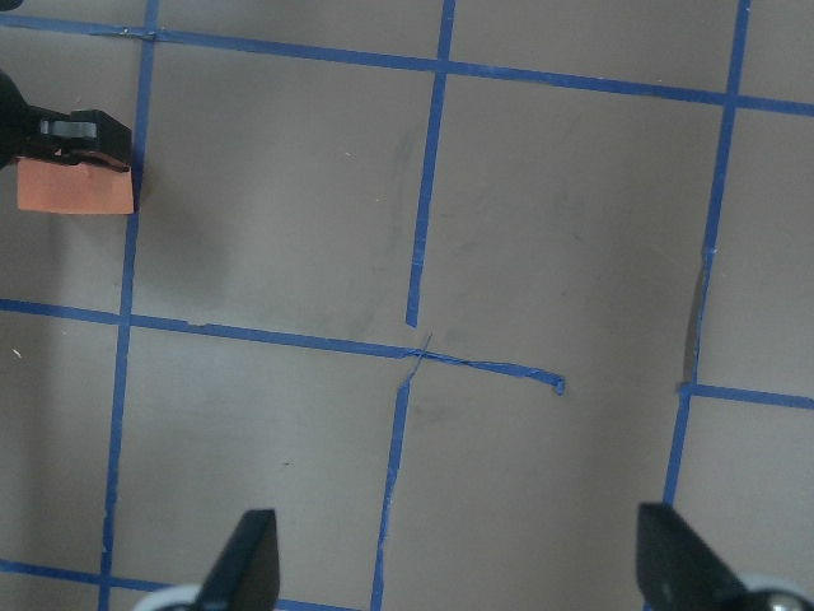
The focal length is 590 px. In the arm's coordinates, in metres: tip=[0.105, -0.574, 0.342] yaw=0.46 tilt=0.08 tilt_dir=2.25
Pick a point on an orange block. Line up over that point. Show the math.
Orange block: pixel (48, 187)
Where the gripper would land: (435, 366)
Offset right in the image ≈ -0.297 m
Offset up in the image ≈ 0.150 m
Image right, in the arm's axes = (cos(yaw), sin(yaw)) = (cos(0.46), sin(0.46)) = (0.896, 0.444)
Image up, in the arm's axes = (-sin(yaw), cos(yaw)) = (-0.444, 0.896)
Move = offset right × image right + offset up × image up = -0.297 × (0.896, 0.444) + 0.150 × (-0.444, 0.896) = (-0.333, 0.003) m
Target = tip + move = (0.105, -0.574) + (-0.333, 0.003) = (-0.228, -0.571) m
Distance to move = √((-0.333)² + 0.003²) = 0.333 m
Lined up already (within 0.02 m)? 0.333 ≥ 0.02, so no
